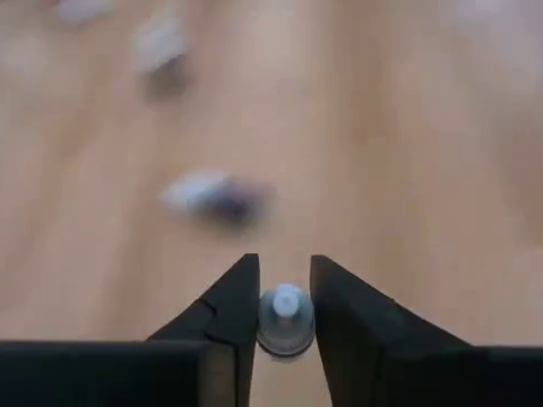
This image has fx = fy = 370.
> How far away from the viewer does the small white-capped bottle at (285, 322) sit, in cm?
Roughly 8.9cm.
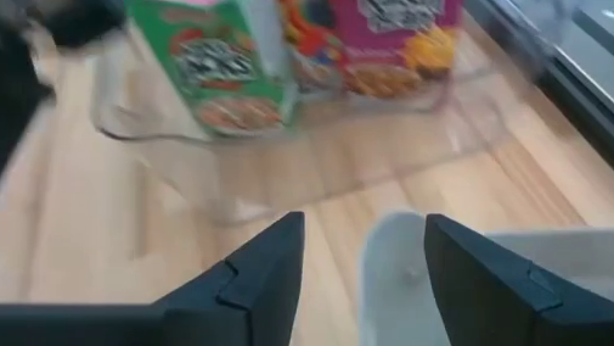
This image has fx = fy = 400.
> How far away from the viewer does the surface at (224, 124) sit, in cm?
Roughly 29.5cm.
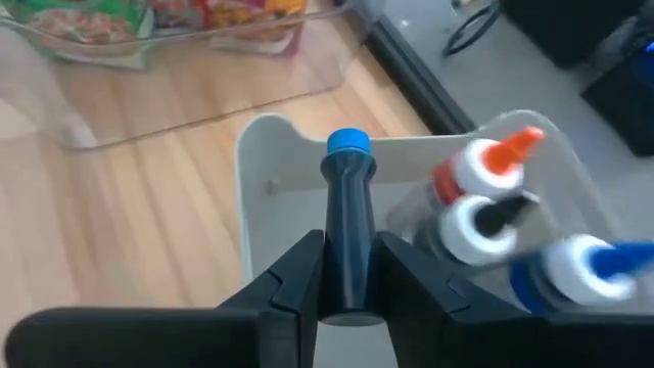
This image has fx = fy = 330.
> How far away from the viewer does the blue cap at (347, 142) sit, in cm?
Roughly 11.6cm.
